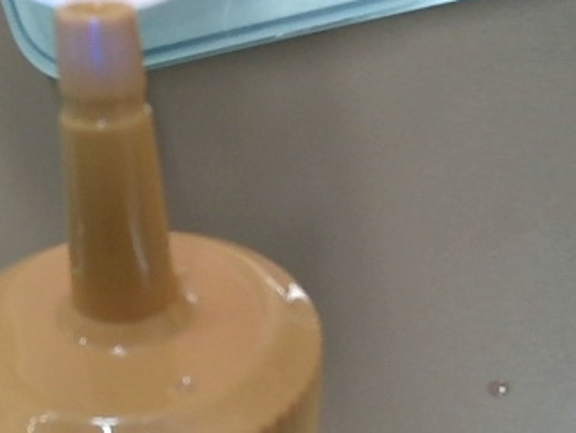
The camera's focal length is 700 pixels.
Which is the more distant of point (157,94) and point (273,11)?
point (157,94)
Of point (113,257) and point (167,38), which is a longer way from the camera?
point (167,38)
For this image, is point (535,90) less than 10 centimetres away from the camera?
no
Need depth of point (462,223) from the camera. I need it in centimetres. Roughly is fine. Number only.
28
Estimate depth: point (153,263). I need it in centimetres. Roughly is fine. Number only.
9
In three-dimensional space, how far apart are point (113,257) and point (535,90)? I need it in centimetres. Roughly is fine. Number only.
21
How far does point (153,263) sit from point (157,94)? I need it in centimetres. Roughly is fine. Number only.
19
